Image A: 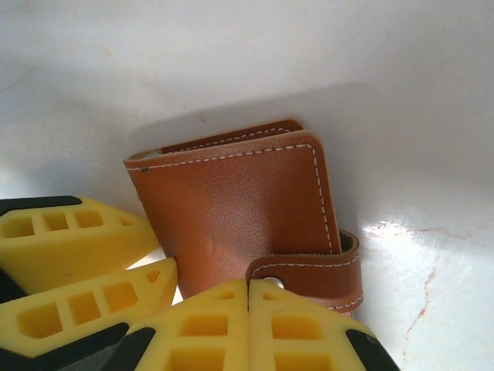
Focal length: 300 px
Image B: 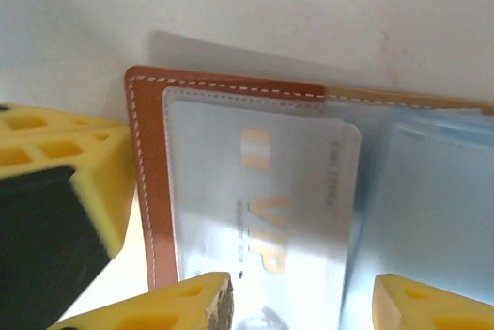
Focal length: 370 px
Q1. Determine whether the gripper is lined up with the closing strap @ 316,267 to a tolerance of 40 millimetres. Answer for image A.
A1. Yes

